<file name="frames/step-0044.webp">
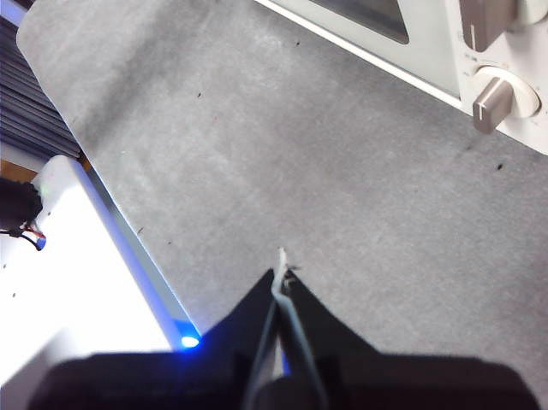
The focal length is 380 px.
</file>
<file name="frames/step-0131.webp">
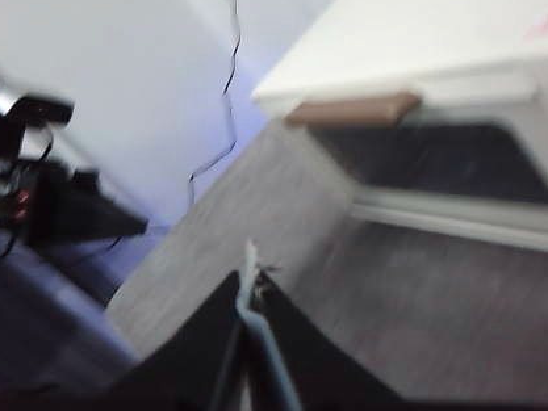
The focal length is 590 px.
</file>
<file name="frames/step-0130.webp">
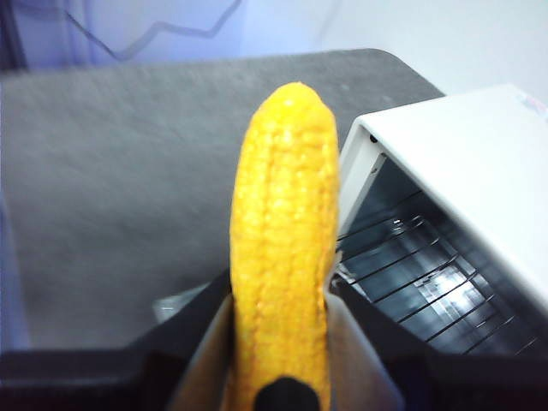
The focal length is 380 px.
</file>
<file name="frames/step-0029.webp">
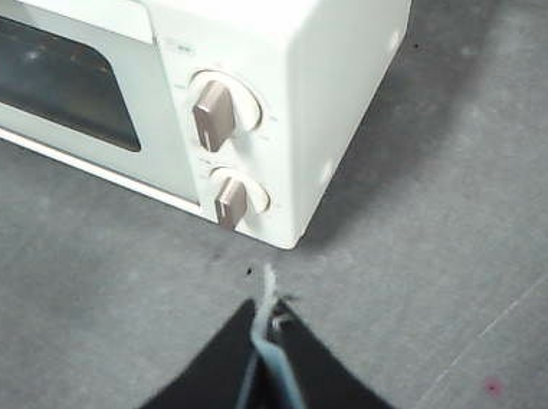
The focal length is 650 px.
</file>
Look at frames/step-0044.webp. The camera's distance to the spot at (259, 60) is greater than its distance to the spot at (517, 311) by 15.9 cm.
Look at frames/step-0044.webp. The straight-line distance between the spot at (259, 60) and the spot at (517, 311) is 31.6 cm.
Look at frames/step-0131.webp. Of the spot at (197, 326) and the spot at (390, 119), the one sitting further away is the spot at (390, 119).
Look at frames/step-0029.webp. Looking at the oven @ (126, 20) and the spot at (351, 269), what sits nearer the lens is the oven @ (126, 20).
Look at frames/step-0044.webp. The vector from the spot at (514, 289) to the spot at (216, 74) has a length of 34.1 cm.
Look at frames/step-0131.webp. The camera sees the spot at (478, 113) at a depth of 35.9 cm.
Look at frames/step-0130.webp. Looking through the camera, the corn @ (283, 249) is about 10.5 cm away.
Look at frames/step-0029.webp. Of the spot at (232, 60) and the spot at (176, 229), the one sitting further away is the spot at (176, 229).
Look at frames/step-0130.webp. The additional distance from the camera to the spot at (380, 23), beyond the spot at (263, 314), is 66.9 cm.
